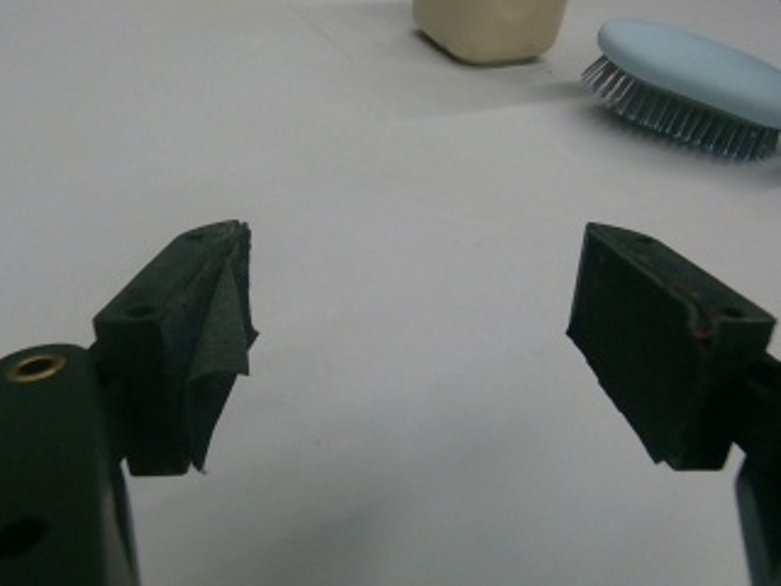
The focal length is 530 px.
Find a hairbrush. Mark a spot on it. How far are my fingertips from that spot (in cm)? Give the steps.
Where the fingertips would meet: pixel (409, 270), depth ≈ 10.8 cm
Hairbrush: pixel (699, 76), depth ≈ 27.6 cm
Ahead = object depth - fingertip depth = 27.6 - 10.8 = 16.8 cm
Right of the fingertips ≈ 16.0 cm
Down from the fingertips ≈ -10.9 cm
Distance = √(ahead² + right² + down²) = √(16.8² + 16.0² + (-10.9)²) = 25.6 cm
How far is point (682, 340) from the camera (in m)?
0.078
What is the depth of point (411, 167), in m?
0.245
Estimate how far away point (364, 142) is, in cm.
25.7
